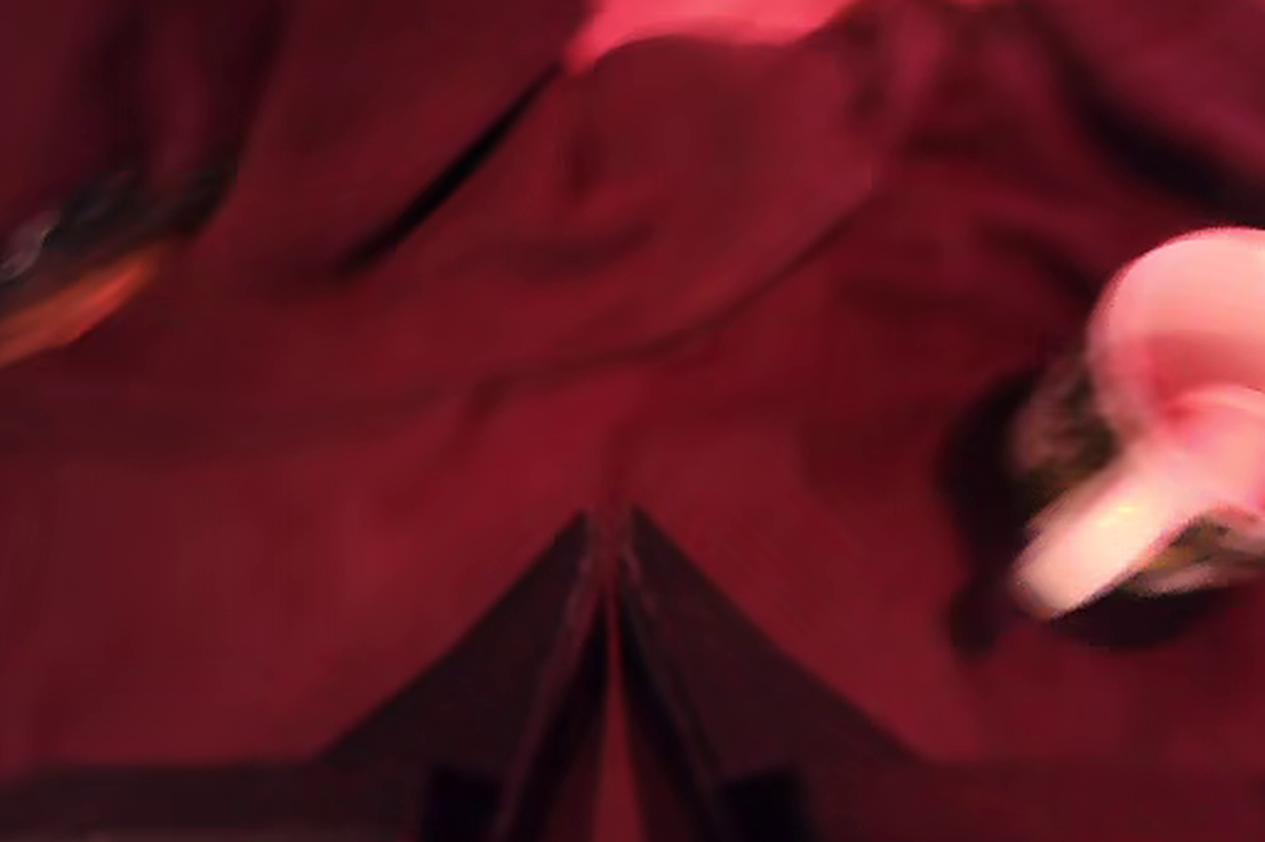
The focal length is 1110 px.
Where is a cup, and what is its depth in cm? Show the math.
Pixel: (1211, 414)
Opposite edges: (1177, 238), (1177, 593)
Span in pixels = 593 - 238 = 355 px
Actual span ~ 9.6 cm
Depth = focal length * actual span / span in pixels = 1110 * 9.6 / 355 = 30.0 cm
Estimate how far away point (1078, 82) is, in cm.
39.0
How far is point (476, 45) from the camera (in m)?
0.32
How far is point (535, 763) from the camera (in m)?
0.08
